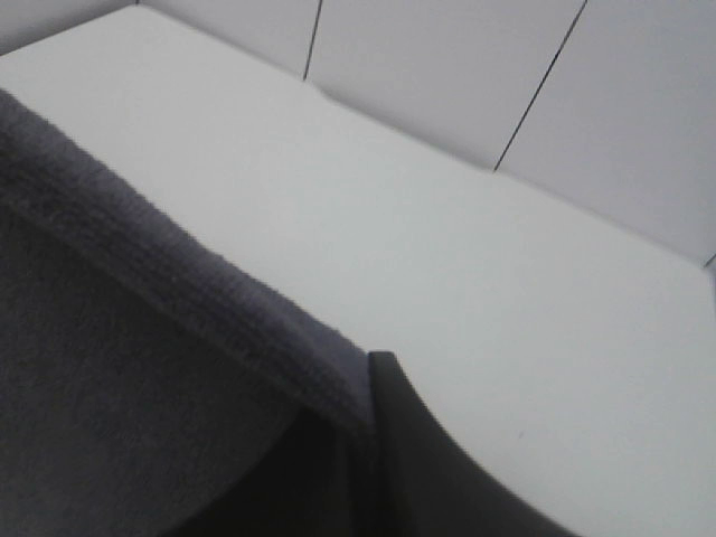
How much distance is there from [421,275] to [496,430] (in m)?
0.20

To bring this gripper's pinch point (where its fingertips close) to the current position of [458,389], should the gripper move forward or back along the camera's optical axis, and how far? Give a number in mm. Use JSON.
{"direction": "forward", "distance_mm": 478}

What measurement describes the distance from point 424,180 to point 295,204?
0.21 meters

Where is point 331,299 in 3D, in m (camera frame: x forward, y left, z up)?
(0.639, 0.030, -0.057)

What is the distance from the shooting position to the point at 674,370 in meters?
0.69

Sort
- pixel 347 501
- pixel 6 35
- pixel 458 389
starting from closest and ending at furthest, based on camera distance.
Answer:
pixel 347 501 < pixel 458 389 < pixel 6 35

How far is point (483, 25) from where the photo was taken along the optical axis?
0.70 metres

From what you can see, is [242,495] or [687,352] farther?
[687,352]

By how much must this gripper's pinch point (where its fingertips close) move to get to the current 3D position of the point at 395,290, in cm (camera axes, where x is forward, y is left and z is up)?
(55.0, -4.5, -1.8)

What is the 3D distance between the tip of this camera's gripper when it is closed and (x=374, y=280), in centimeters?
55.3

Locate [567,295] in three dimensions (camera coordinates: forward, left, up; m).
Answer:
(0.740, -0.276, -0.062)

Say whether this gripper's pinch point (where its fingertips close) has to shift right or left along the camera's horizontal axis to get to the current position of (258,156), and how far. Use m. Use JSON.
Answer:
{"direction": "left", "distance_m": 0.137}

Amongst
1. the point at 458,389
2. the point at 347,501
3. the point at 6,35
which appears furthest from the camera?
the point at 6,35

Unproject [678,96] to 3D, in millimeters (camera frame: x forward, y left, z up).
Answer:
(646, -366, 174)

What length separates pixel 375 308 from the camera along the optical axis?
0.65 meters

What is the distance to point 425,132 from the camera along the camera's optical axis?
2.746 feet

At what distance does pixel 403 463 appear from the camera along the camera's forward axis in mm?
77

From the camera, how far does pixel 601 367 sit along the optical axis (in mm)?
671

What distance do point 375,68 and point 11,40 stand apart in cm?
51.7

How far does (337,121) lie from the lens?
34.55 inches

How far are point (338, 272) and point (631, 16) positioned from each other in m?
0.43

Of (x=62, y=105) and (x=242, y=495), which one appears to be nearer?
(x=242, y=495)

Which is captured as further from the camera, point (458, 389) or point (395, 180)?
point (395, 180)

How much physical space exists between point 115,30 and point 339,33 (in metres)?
0.36

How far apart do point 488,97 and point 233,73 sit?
0.40 meters

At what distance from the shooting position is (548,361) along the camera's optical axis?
2.155 ft

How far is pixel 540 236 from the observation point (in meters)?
0.81
